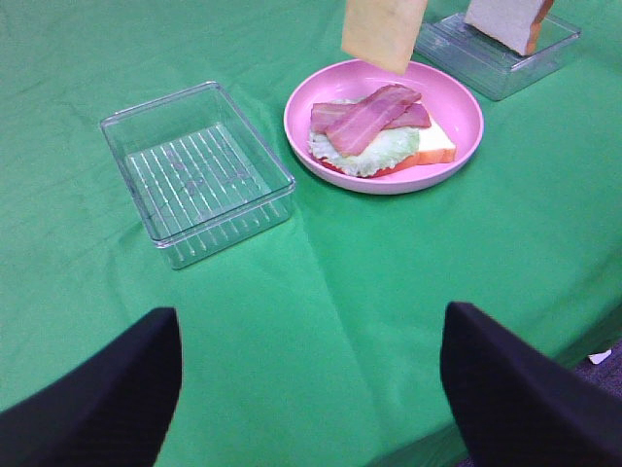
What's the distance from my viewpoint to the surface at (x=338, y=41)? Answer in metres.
Around 0.670 m.
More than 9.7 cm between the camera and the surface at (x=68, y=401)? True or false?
False.
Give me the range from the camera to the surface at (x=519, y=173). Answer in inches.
19.3 in.
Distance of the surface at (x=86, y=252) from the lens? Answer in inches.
I'd say 17.5 in.
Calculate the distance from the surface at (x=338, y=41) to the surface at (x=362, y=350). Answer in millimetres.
About 455 mm apart.
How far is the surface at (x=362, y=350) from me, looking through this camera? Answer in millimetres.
Estimated at 374 mm.
